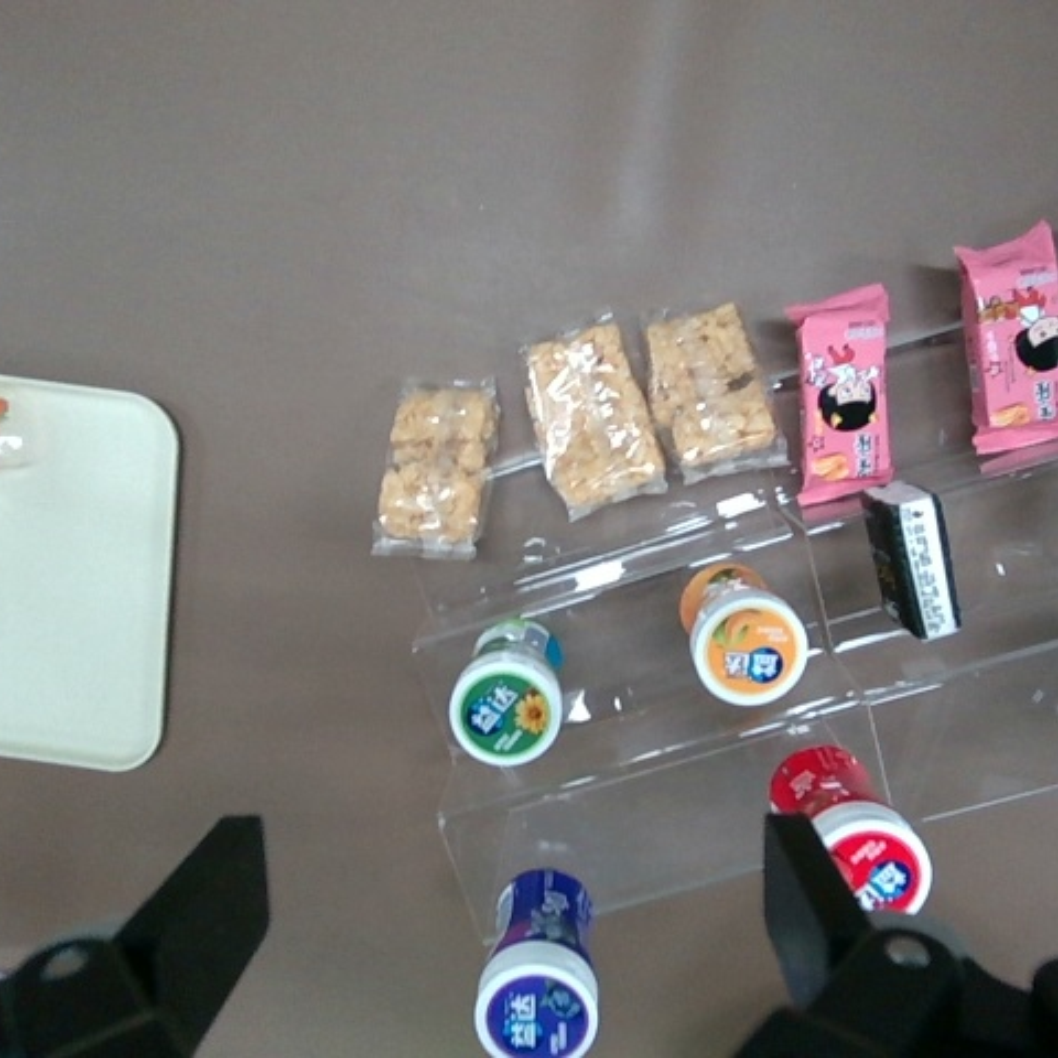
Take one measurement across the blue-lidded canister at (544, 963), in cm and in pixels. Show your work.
Actual span ~ 4.9 cm
Edges: (486, 963), (591, 963)
Apparent span = 591 - 486 = 105 px
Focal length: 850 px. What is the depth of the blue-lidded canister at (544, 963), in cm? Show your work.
Distance = focal length * actual span / apparent span = 850 * 4.9 / 105 = 39.7 cm
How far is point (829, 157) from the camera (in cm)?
53.3
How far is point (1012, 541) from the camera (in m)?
0.560
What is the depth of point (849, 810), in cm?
36.5
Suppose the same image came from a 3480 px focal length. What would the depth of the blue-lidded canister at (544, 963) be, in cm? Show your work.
Distance = focal length * actual span / apparent span = 3480 * 4.9 / 105 = 162.4 cm
